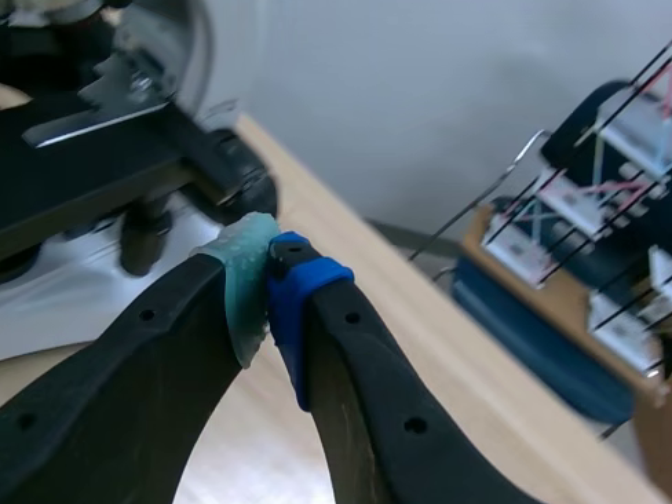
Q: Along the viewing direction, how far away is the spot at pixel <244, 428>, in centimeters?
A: 38.2 cm, roughly.
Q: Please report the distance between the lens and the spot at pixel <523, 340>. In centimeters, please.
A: Somewhere near 104.8 cm.
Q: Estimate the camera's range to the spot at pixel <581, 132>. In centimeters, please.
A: Somewhere near 110.7 cm.
